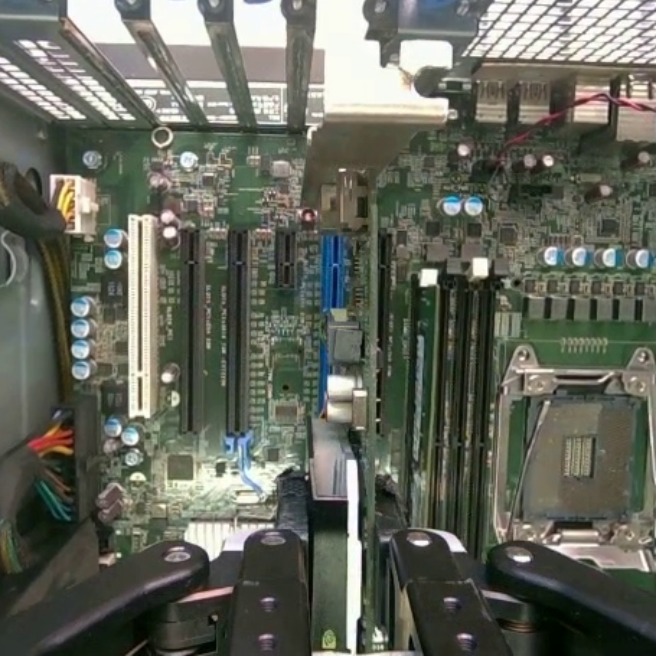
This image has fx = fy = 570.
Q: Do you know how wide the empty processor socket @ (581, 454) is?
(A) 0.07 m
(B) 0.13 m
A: (A)
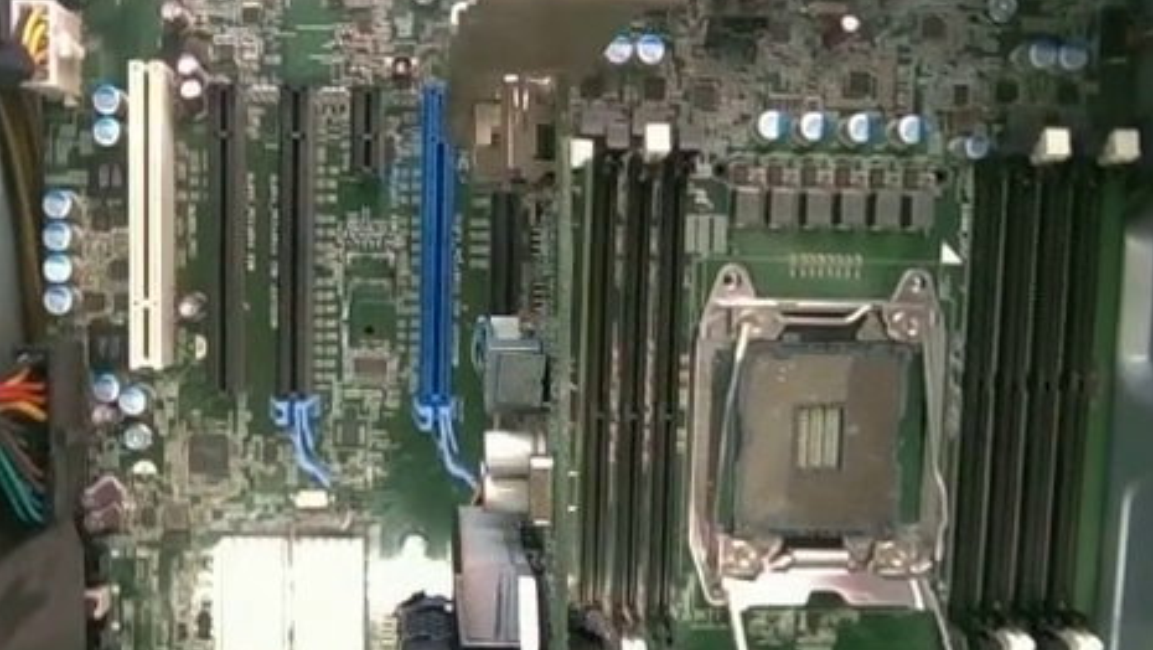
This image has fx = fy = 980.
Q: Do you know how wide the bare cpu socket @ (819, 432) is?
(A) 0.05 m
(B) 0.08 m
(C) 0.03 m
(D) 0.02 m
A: (A)
